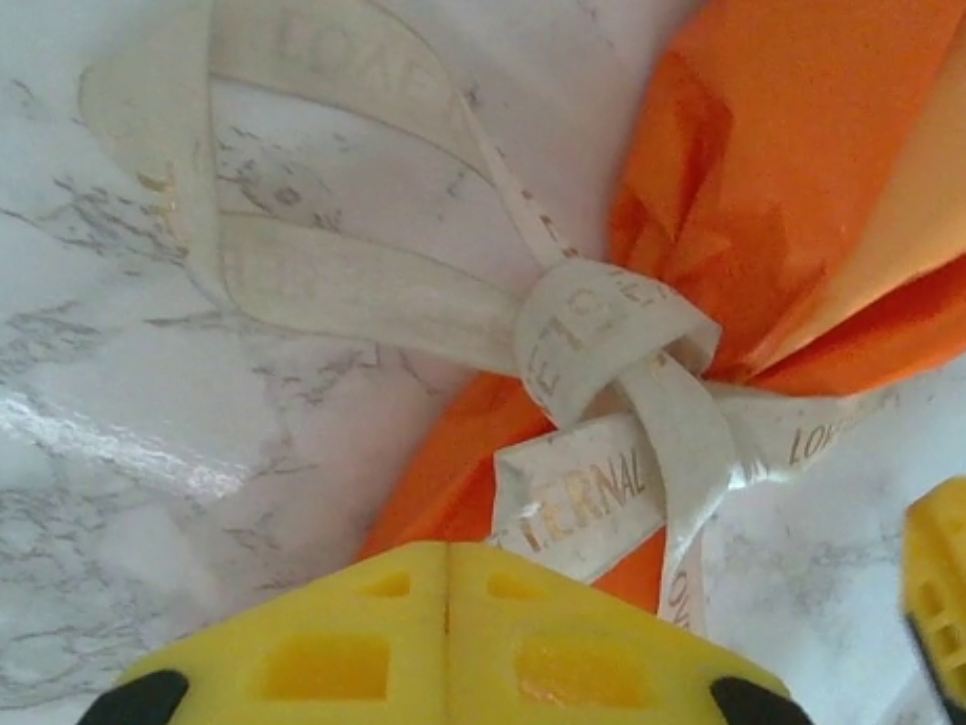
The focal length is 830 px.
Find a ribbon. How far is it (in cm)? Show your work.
Pixel: (607, 347)
Edge pixels: (145, 36), (717, 501)
Apparent size = sqrt((717 - 145)^2 + (501 - 36)^2) = 737 px
Actual size: about 15.0 cm
Depth = focal length * actual size / apparent size = 830 * 15.0 / 737 = 16.9 cm
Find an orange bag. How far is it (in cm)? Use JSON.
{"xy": [782, 110], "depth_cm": 17.4}
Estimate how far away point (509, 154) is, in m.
0.20
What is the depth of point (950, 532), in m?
0.24
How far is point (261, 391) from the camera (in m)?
0.20
